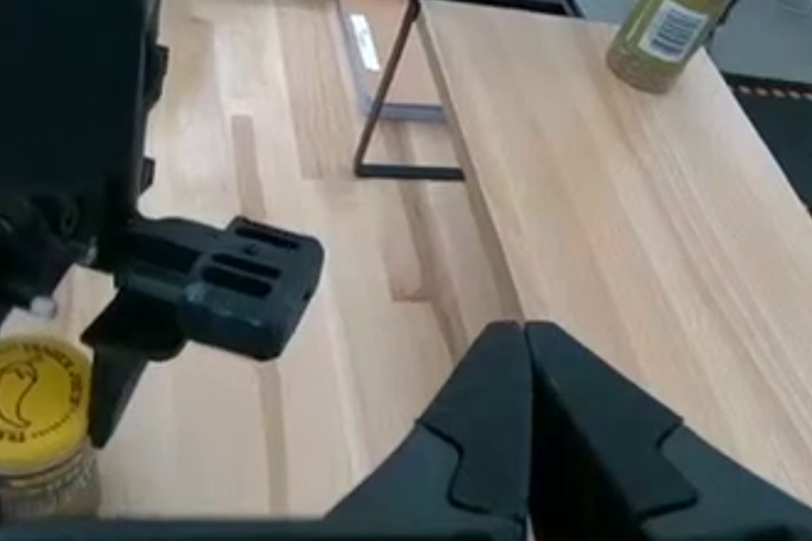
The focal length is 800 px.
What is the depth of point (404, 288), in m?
0.515
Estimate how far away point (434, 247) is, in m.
0.547
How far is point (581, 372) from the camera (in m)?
0.086
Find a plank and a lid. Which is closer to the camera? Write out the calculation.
Plank: at (650, 227), depth ~ 39.3 cm
Lid: at (20, 389), depth ~ 28.5 cm
Depths: 28.5 < 39.3
Closer: lid
